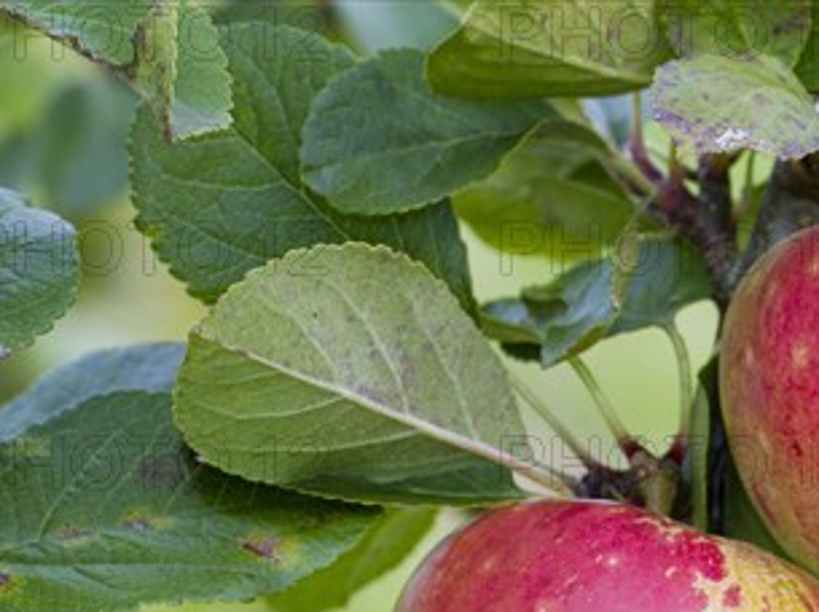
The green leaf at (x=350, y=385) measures 0.04 meters across.
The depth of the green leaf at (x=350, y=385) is 0.47 meters.
